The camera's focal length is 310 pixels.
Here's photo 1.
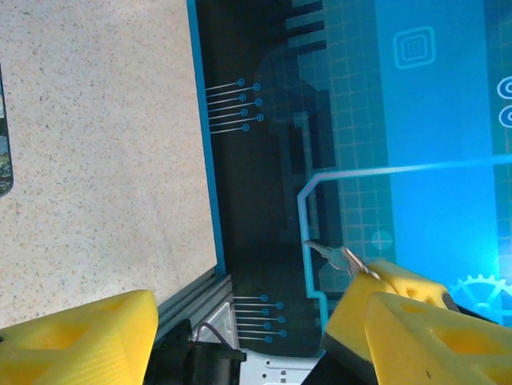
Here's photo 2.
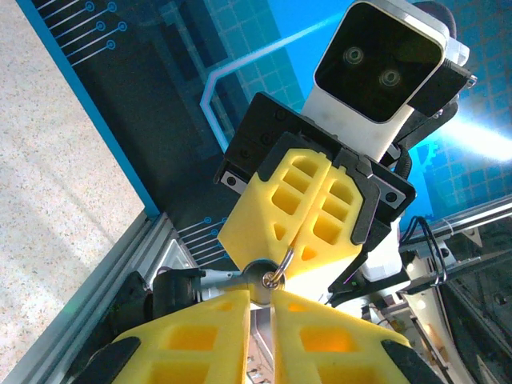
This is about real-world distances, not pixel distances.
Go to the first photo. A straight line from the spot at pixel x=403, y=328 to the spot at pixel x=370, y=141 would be 66.1 cm long.
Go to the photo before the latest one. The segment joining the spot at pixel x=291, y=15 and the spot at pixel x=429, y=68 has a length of 32.4 cm.
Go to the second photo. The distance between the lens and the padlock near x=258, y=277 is 10.4 cm.
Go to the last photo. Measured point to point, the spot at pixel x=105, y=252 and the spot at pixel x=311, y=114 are 46.2 cm apart.
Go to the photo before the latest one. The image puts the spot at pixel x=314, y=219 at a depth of 72.9 cm.
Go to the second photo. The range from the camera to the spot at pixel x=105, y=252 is 50.6 cm.
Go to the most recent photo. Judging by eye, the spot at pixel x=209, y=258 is 79.5 cm from the camera.
